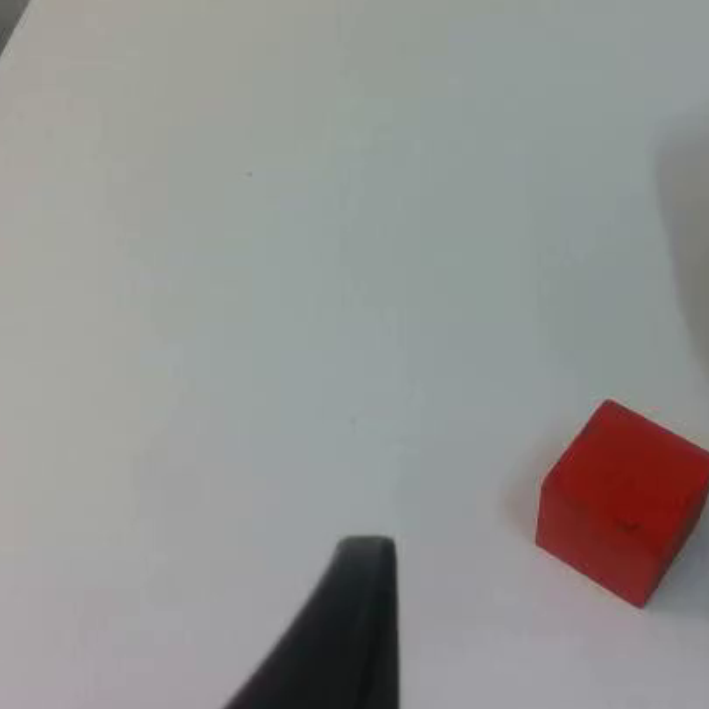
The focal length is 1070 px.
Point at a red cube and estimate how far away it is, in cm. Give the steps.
Location: (629, 499)
Opposite edges: (577, 569), (665, 430)
Apparent size = √((665 - 577)² + (569 - 430)²) = 165 px
True size ≈ 6.4 cm
Distance from the camera = focal length × true size / apparent size = 1070 × 6.4 / 165 = 41.5 cm
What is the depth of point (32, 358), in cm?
49.5
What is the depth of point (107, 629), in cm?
41.0
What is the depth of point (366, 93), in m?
0.618
